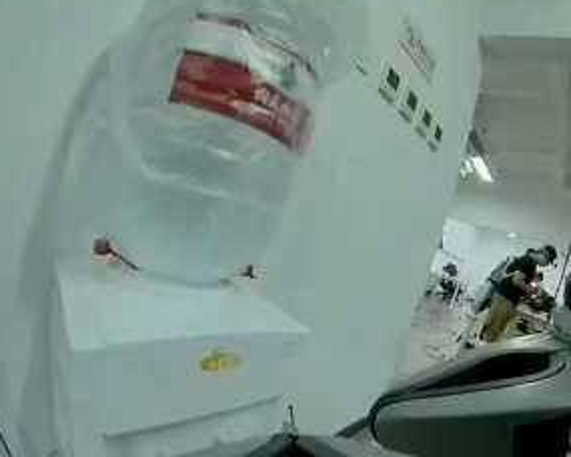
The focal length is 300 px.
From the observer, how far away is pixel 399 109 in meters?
0.954

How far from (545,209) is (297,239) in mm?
5781

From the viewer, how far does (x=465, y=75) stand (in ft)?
4.178

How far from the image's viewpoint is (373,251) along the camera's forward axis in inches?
40.39

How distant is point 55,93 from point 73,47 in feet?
0.235

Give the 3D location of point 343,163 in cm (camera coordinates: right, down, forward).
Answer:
(15.6, -17.9, 82.3)

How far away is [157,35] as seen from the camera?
28.8 cm

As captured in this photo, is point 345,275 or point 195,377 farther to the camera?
point 345,275

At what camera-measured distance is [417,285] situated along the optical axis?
1392 millimetres

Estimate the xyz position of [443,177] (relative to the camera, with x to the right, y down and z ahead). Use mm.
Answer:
(717, -253, 1312)

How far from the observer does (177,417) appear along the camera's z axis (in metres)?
0.273

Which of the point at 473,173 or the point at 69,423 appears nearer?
the point at 69,423

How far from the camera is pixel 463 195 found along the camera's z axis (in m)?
5.135

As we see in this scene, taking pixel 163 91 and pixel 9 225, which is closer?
pixel 163 91

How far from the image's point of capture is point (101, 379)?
8.57 inches

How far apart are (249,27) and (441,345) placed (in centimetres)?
390.6

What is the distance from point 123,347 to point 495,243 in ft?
19.345
